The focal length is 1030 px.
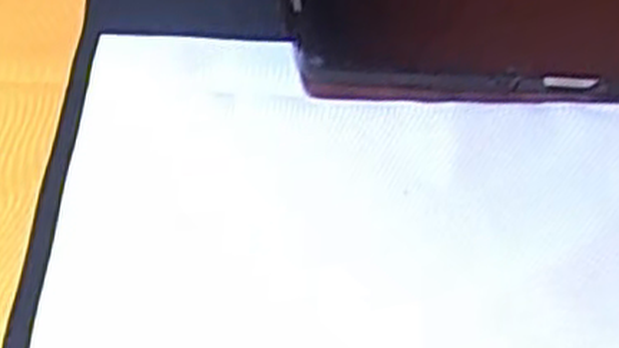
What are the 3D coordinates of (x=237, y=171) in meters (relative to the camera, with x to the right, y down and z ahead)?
(-0.029, -0.001, 0.407)

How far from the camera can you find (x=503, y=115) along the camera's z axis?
0.40 meters

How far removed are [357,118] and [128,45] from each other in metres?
0.10

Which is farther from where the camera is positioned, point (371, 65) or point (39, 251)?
point (371, 65)

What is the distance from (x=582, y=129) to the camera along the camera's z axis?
39.8cm

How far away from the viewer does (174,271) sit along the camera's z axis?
1.374 ft

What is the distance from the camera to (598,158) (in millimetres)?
387

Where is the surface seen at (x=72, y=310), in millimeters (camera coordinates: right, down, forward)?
(-102, 59, 439)

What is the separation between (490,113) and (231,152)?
10.1 cm

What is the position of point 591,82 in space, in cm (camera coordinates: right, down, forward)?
(10.9, -3.5, 40.7)

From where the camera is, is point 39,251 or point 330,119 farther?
point 330,119

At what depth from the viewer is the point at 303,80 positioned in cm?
38.9

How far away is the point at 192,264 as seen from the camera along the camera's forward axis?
16.33 inches

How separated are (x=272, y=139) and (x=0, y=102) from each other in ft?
0.34

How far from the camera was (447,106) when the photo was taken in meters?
0.40

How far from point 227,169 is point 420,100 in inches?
3.16

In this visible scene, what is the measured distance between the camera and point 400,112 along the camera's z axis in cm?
39.0

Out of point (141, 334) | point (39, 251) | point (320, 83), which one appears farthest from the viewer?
point (141, 334)

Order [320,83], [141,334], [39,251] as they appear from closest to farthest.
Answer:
[39,251]
[320,83]
[141,334]

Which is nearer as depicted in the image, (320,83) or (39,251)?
(39,251)

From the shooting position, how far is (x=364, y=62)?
1.271 ft
